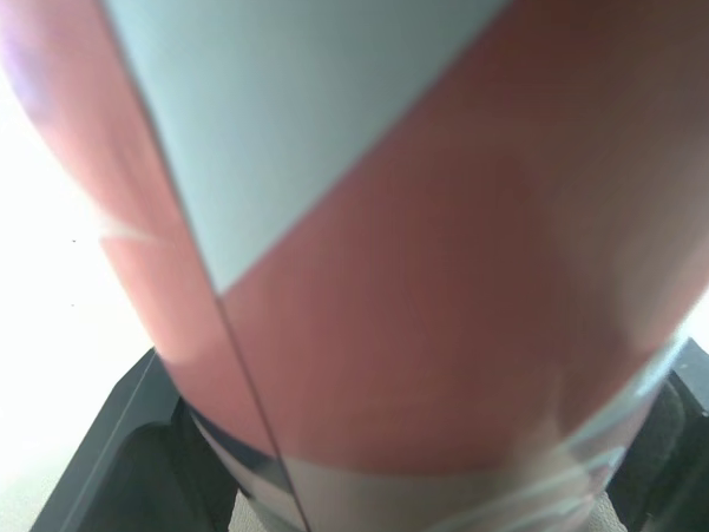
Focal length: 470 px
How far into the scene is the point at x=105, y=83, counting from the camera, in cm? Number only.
4.3
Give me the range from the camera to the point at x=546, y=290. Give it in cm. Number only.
4.8
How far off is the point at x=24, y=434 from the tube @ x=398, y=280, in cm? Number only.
10.1
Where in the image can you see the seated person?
No seated person in view
